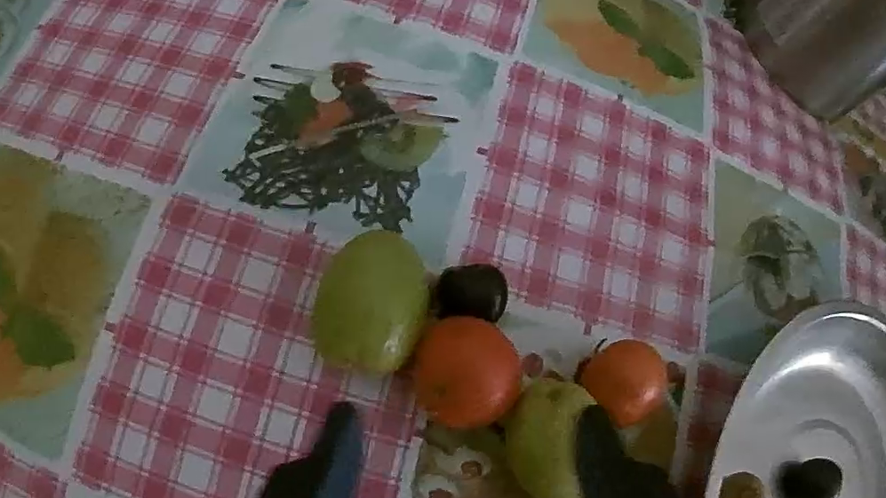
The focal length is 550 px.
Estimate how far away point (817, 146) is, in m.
0.319
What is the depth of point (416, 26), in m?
0.255
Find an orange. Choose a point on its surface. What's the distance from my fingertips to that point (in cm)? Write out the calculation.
Where the fingertips would meet: at (461, 413), depth ≈ 13.1 cm
Orange: at (465, 361), depth ≈ 17.7 cm
Ahead = object depth - fingertip depth = 17.7 - 13.1 = 4.6 cm
Right of the fingertips ≈ 0.1 cm
Down from the fingertips ≈ -0.5 cm
Total distance = √(ahead² + right² + down²) = √(4.6² + 0.1² + (-0.5)²) = 4.6 cm
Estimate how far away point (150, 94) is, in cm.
20.9
